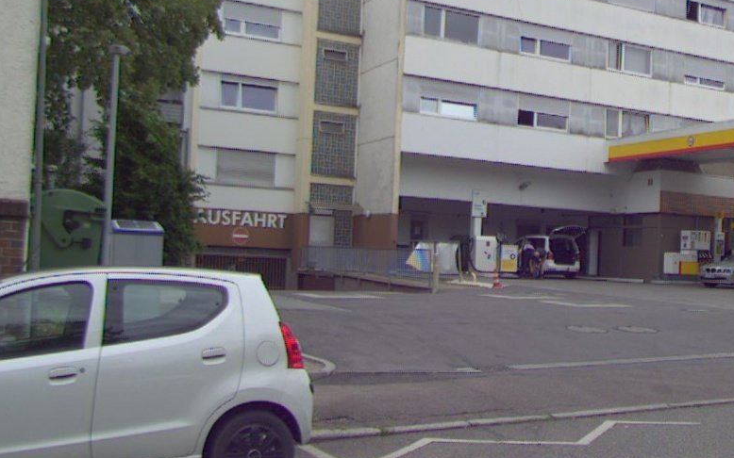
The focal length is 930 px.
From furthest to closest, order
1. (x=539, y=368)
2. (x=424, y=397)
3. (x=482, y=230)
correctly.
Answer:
(x=482, y=230) > (x=539, y=368) > (x=424, y=397)

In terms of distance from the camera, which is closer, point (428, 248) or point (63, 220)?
point (63, 220)

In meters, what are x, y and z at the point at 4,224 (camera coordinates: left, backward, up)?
(3.36, -9.35, 0.04)

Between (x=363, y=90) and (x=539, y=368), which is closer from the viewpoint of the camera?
(x=539, y=368)

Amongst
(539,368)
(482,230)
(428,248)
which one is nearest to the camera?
(539,368)

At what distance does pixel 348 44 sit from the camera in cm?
3669

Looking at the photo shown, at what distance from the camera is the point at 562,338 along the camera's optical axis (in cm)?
1312

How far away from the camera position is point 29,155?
32.8ft

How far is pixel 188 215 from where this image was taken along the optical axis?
29.9 m

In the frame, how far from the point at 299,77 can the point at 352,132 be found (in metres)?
2.79

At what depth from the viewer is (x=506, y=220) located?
134 ft

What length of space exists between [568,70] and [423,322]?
81.6 ft

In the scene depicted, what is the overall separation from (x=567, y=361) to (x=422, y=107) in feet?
75.7

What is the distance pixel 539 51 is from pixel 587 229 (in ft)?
28.2

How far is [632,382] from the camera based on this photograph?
10460 mm

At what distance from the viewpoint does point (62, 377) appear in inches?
226

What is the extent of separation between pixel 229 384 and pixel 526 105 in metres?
35.8

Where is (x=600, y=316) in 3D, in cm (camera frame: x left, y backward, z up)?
(-399, -1548, -144)

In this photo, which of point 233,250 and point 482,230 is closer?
point 482,230

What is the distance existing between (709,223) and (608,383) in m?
28.4

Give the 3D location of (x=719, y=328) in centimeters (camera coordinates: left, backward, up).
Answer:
(-573, -1448, -156)

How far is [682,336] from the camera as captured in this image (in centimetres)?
1364

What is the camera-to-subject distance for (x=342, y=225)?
121 feet
